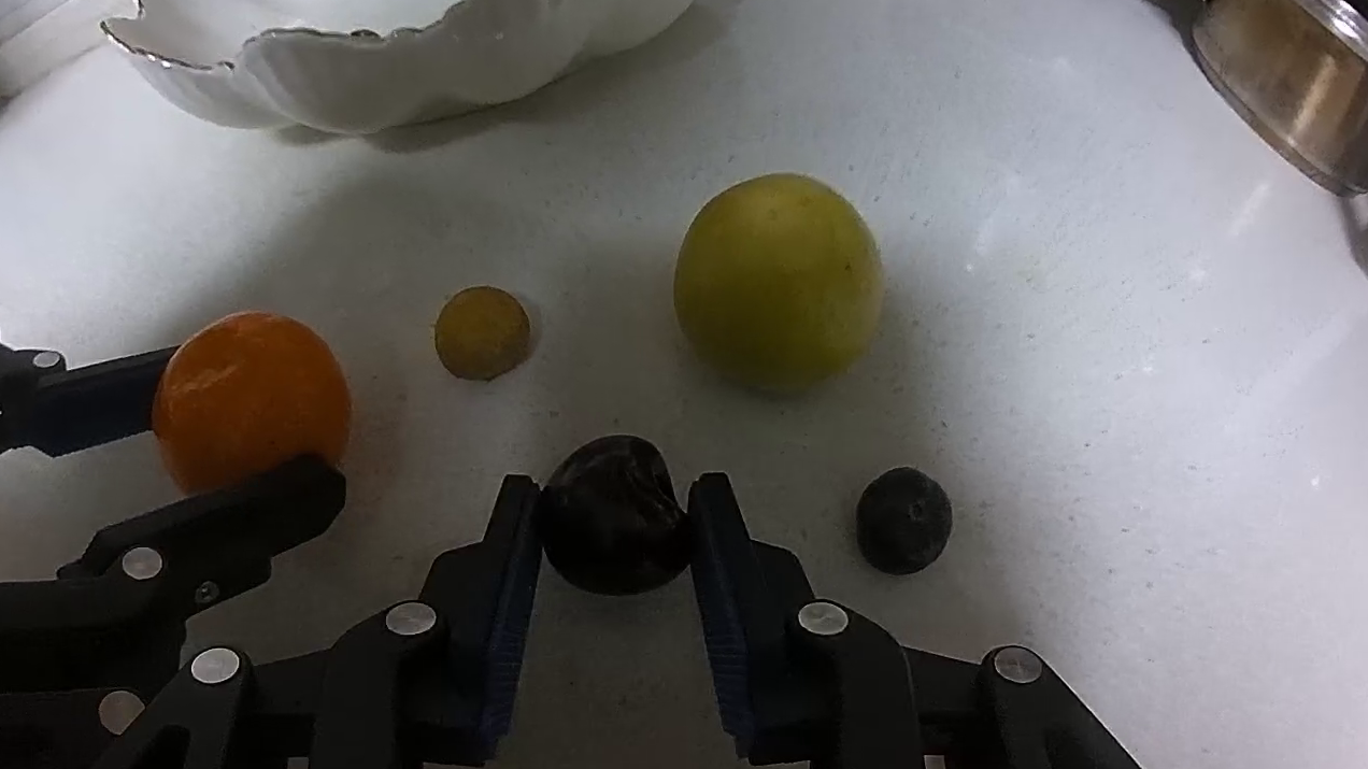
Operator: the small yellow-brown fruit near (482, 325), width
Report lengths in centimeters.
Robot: Roughly 2cm.
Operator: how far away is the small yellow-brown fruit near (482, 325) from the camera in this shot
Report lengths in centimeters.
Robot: Roughly 15cm.
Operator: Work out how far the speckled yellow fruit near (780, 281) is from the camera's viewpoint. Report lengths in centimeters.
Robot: Roughly 13cm.
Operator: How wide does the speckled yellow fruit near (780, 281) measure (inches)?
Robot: Roughly 2in.
